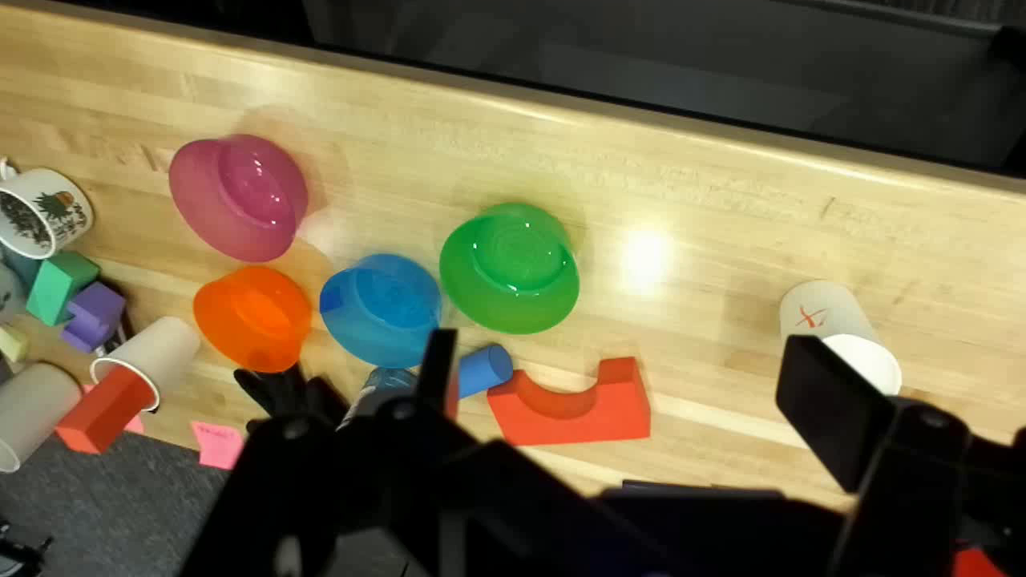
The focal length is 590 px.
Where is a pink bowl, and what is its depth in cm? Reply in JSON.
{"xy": [240, 197], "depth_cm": 55.5}
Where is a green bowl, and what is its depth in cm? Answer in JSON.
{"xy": [510, 281], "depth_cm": 54.1}
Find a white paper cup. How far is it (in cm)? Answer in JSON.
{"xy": [158, 351], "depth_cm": 65.6}
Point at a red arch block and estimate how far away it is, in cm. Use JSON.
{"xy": [543, 417], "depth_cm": 58.7}
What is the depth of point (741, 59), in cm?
130.6
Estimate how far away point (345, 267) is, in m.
0.581
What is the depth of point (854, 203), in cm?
43.8
